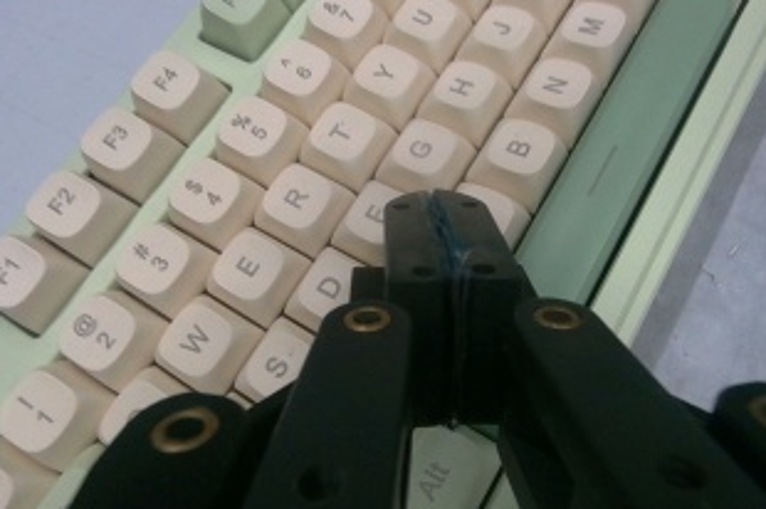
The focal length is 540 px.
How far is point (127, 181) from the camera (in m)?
0.126
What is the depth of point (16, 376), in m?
0.119
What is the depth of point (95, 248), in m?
0.124
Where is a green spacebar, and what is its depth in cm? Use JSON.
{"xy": [579, 226], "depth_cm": 11.0}
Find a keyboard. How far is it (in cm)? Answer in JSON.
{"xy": [542, 92], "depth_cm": 12.2}
